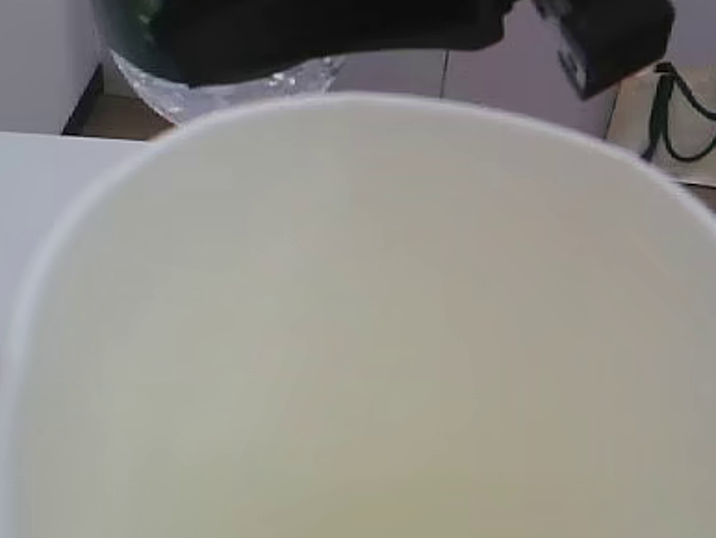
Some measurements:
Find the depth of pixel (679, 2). 203.0 cm
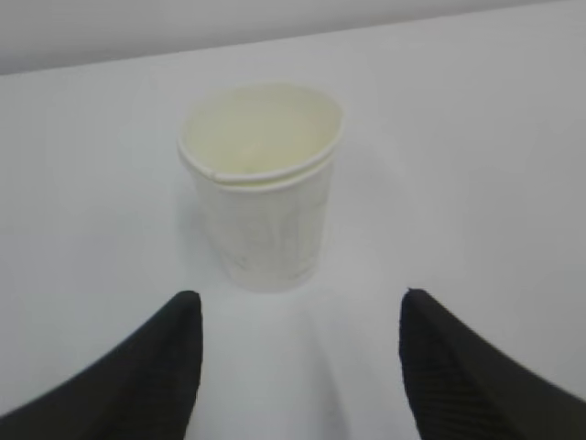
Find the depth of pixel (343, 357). 20.7 cm
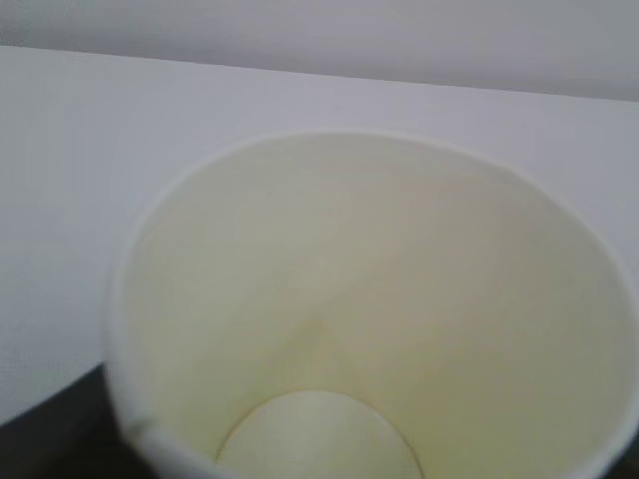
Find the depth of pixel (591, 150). 30.5 cm
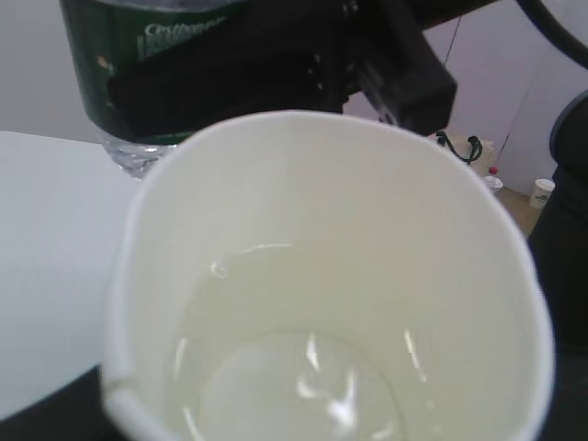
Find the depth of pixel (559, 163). 30.3 cm
